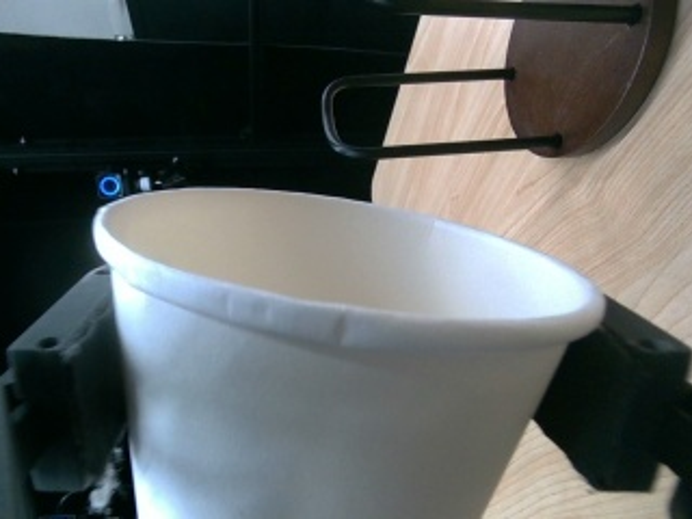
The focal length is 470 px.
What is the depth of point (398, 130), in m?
0.533
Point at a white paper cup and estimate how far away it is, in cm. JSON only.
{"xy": [347, 331], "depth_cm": 4.9}
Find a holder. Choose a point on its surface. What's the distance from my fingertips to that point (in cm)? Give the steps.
Where the fingertips would meet: pixel (321, 295), depth ~ 11.2 cm
Holder: pixel (580, 72), depth ~ 22.7 cm
Forward = object depth - fingertip depth = 22.7 - 11.2 = 11.5 cm
Right of the fingertips ~ 13.6 cm
Down from the fingertips ~ -10.0 cm
Distance = sqrt(forward**2 + right**2 + down**2) = sqrt(11.5**2 + 13.6**2 + (-10.0)**2) = 20.4 cm
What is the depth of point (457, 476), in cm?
6.1
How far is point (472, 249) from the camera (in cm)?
10.2
